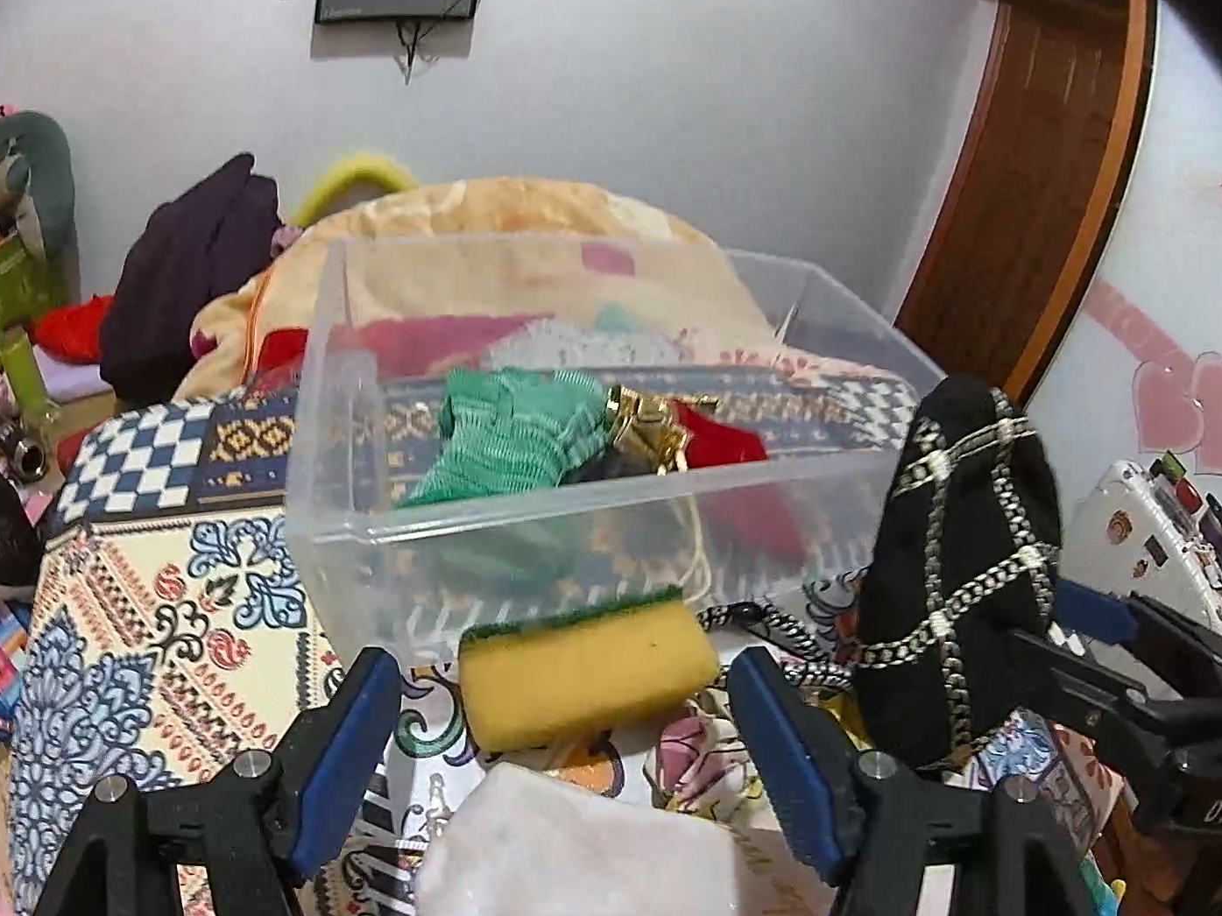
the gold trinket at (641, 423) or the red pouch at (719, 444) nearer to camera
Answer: Going with the gold trinket.
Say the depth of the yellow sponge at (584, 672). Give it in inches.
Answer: Depth: 5.1 inches.
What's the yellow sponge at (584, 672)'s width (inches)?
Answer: It measures about 1.3 inches.
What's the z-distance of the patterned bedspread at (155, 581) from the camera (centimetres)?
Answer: 15.8 centimetres from the camera.
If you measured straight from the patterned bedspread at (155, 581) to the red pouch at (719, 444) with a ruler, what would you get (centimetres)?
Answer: Just about 23.8 centimetres.
